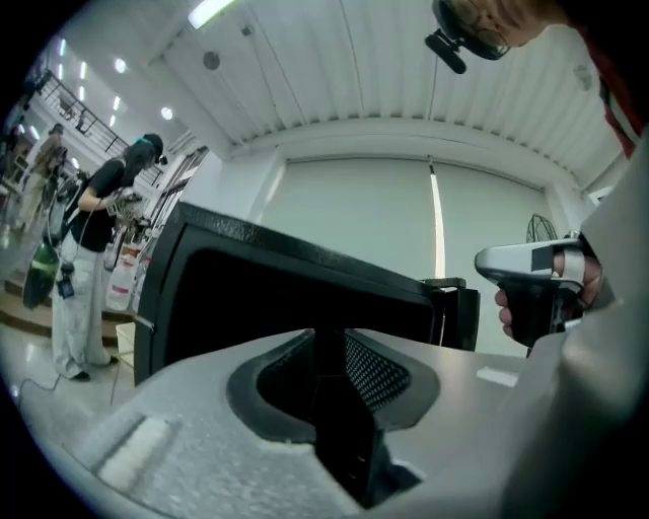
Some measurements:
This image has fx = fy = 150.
Tell me how far into the scene the surface at (241, 130) sits, measured from the camera.
(A) 1.06m
(B) 1.70m
-> B
Depth estimate for the surface at (462, 253), please.
(A) 0.21m
(B) 1.00m
(C) 0.46m
(D) 0.10m
-> B
What's the depth of the surface at (392, 202) in this frame?
(A) 1.29m
(B) 3.81m
(C) 2.21m
(D) 0.75m
-> A
From where this photo was taken, how far away is the surface at (397, 122)?
(A) 1.80m
(B) 1.22m
-> B
Can you tell how far the surface at (445, 138) is from the camera?
(A) 1.99m
(B) 3.65m
(C) 0.60m
(D) 1.09m
-> D
How far does the camera sit from the surface at (343, 171)?
(A) 1.53m
(B) 4.77m
(C) 0.87m
(D) 2.71m
-> A
What depth would a depth sensor at the camera report for the surface at (260, 178)?
(A) 1.58m
(B) 2.28m
(C) 4.75m
(D) 3.29m
-> A
